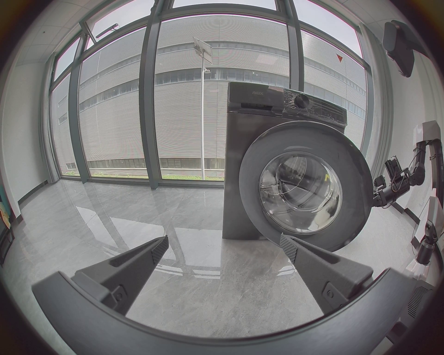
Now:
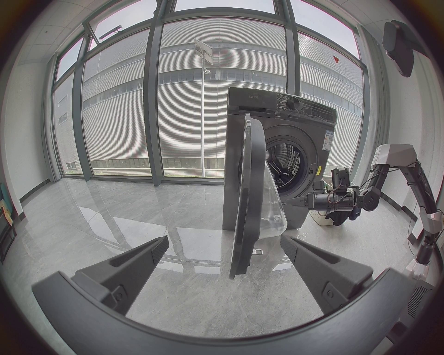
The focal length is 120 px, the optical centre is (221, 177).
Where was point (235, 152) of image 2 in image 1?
[237, 156]
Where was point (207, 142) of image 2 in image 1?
[207, 143]
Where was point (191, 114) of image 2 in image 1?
[191, 114]
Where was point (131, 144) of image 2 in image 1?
[130, 144]
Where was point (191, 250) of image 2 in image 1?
[190, 261]
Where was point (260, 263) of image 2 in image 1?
[263, 275]
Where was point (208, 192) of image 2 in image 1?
[207, 195]
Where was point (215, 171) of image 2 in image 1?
[216, 171]
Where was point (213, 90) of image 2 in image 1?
[212, 90]
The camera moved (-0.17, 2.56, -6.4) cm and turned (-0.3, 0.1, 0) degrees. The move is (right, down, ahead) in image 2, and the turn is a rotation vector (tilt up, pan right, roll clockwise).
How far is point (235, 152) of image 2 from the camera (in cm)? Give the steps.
Match in image 1: (237, 156)
Lens distortion: small
With the camera's turn undone = (237, 156) rotated by (0.3, -0.1, 0) degrees = (237, 155)
Shift in y = 155 - 152 = 3 px, too small to triangulate
Depth ~ 55.7 cm
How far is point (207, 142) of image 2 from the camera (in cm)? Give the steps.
Match in image 1: (207, 143)
Lens distortion: small
With the camera's turn undone = (207, 143) rotated by (0.3, -0.1, 0) degrees = (207, 142)
Shift in x = 207 - 207 = 0 px, too small to triangulate
Depth ~ 128.5 cm
